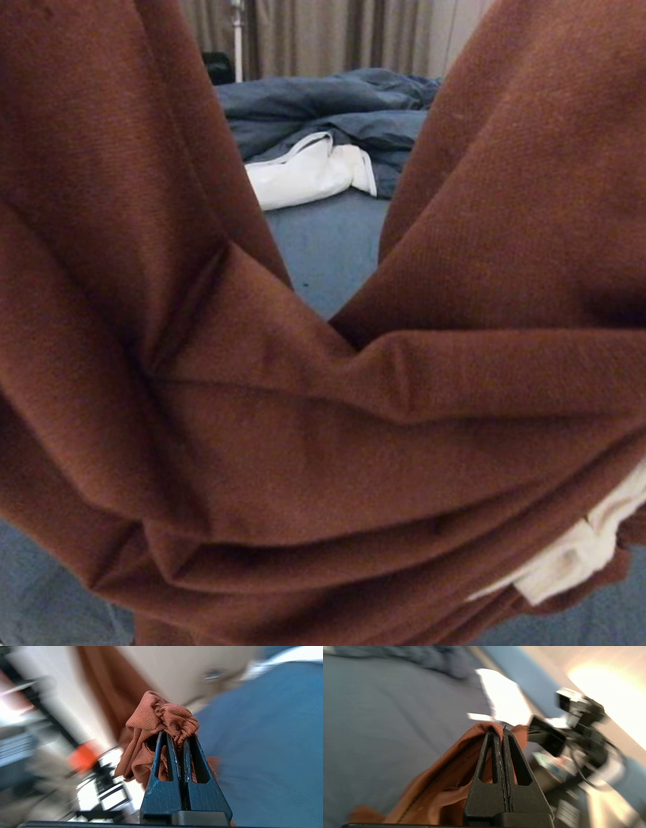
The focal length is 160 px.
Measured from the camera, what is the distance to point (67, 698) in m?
1.248

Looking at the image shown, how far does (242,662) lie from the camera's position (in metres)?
1.504

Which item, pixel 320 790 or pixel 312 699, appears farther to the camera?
pixel 312 699

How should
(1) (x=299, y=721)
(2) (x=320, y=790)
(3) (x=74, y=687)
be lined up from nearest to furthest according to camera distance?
1. (2) (x=320, y=790)
2. (1) (x=299, y=721)
3. (3) (x=74, y=687)

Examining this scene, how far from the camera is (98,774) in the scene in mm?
674

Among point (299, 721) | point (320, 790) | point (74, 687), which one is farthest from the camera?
point (74, 687)

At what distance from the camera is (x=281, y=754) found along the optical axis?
526 mm

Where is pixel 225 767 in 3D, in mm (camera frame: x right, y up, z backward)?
(227, -107, -574)

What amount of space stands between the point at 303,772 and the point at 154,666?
114.5cm

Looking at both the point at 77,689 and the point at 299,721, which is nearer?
the point at 299,721

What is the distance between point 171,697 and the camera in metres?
1.491

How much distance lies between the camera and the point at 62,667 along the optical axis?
110.9cm

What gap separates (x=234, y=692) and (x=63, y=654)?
3.621 ft

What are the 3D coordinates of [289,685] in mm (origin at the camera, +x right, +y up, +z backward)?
(550, 225, -681)

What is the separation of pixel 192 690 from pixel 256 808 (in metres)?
1.232

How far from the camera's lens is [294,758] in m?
0.501

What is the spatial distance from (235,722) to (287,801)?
1.122ft

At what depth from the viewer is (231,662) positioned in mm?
1463

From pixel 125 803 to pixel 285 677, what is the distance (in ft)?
2.891

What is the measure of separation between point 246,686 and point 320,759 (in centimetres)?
41.9

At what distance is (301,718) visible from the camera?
57.7 cm

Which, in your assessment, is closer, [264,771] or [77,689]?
[264,771]

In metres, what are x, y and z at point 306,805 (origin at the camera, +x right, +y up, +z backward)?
(0.384, -0.179, -0.419)
